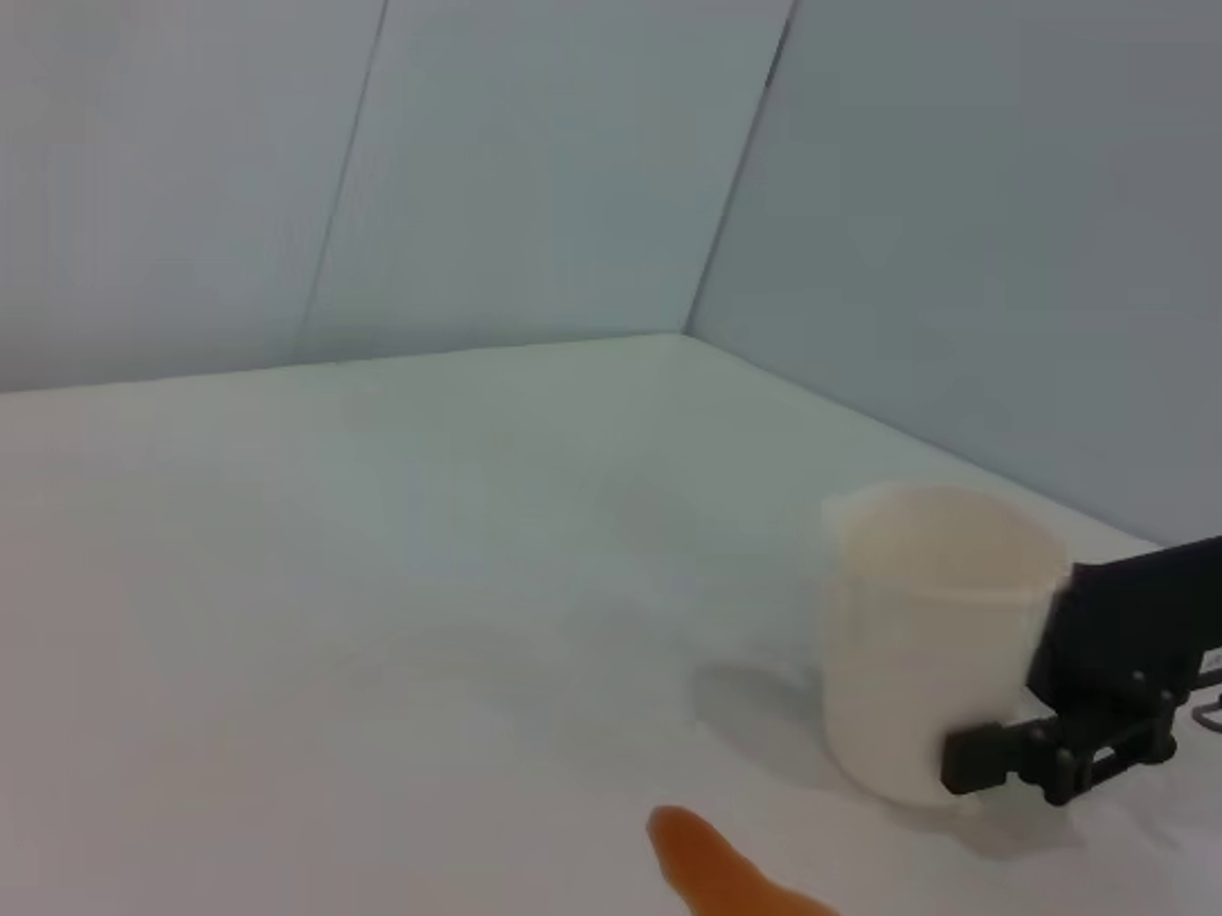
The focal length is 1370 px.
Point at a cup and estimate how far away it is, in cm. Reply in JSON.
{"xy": [935, 678], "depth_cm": 40.4}
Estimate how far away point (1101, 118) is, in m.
0.813
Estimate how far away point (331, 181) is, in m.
0.621
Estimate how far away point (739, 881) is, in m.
0.368
